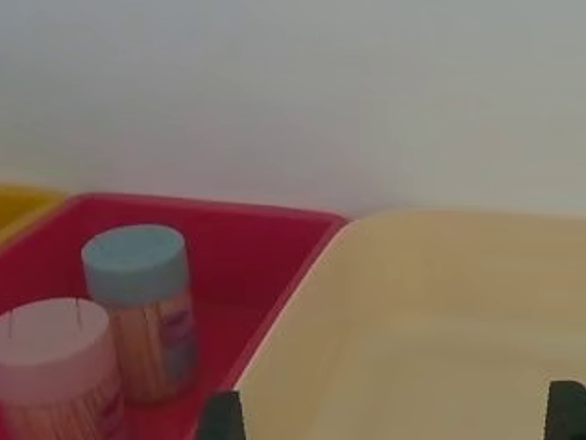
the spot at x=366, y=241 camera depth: 40 centimetres
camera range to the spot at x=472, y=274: 40 centimetres
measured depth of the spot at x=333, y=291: 37 centimetres
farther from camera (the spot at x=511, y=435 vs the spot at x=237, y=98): the spot at x=237, y=98
